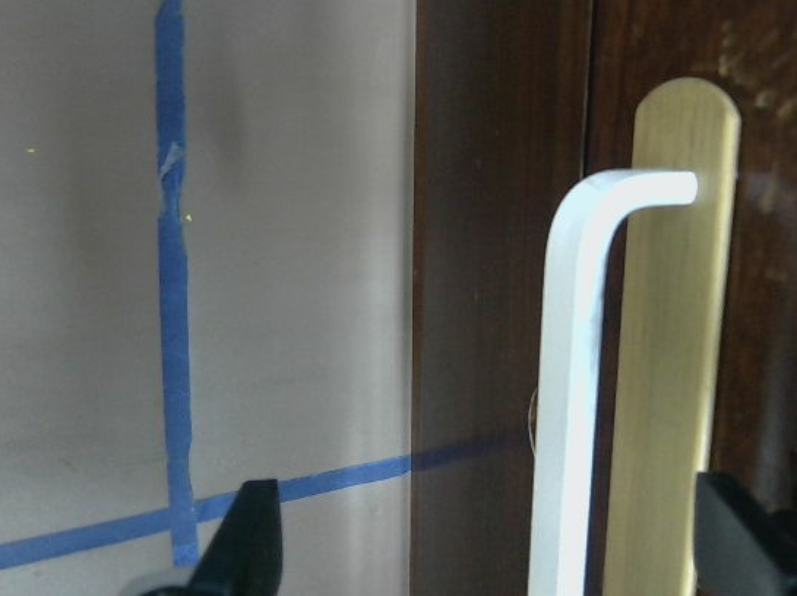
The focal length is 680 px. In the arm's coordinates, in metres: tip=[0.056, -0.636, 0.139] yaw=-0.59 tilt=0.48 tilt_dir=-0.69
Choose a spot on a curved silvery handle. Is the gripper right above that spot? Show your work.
Curved silvery handle: pixel (598, 202)
Spot straight below the gripper: (302, 337)
Error right in the picture ≈ 0.019 m
Error up in the picture ≈ 0.068 m
Picture right, in the arm's axes = (cos(yaw), sin(yaw)) = (cos(-0.59), sin(-0.59)) = (0.831, -0.556)
Picture up, in the arm's axes = (-sin(yaw), cos(yaw)) = (0.556, 0.831)
Move = error right * picture right + error up * picture up = 0.019 * (0.831, -0.556) + 0.068 * (0.556, 0.831) = (0.054, 0.046) m
Target = tip + move = (0.056, -0.636) + (0.054, 0.046) = (0.110, -0.590) m
Length of the move = sqrt(0.054^2 + 0.046^2) = 0.071 m
Lined up (within 0.02 m)? 0.071 >= 0.02, so no
